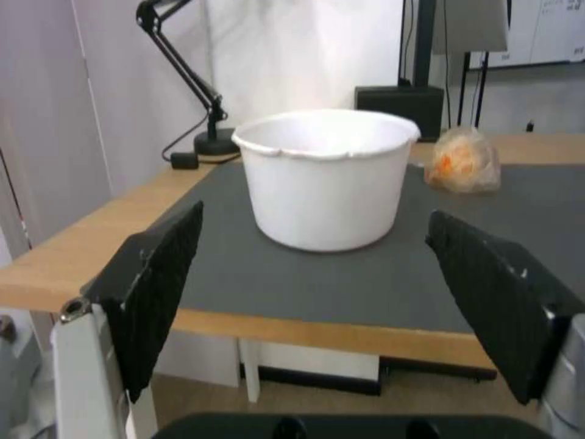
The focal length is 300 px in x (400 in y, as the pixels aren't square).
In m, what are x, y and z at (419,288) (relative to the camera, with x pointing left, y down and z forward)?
(-0.122, 0.049, 0.281)

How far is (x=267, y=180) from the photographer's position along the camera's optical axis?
1.059 ft

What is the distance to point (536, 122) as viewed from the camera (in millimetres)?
2639

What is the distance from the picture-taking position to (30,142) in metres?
0.710

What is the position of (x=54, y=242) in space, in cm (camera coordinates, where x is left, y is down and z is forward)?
(31.2, 2.2, 38.3)

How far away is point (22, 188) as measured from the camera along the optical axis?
2.187 ft

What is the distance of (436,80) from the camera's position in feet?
8.480

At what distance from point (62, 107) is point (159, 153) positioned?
0.267m

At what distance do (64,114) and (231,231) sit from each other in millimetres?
750

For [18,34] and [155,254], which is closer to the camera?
[155,254]

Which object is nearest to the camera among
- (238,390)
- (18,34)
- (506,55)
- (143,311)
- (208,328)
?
(143,311)

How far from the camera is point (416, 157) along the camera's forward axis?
0.623m

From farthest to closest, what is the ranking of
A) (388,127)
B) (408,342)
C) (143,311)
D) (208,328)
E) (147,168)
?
(147,168)
(388,127)
(208,328)
(408,342)
(143,311)

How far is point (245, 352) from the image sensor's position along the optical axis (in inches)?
41.95

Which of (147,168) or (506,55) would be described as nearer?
(147,168)

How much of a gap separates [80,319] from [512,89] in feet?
10.994

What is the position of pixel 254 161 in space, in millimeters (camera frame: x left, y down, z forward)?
(42, -49, 329)

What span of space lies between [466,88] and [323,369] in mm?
2350

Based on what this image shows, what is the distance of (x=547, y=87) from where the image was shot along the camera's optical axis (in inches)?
100.25

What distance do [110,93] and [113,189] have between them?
0.250 metres

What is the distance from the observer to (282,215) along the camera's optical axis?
1.086ft

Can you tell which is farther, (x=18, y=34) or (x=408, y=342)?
(x=18, y=34)

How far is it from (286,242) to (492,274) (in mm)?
266
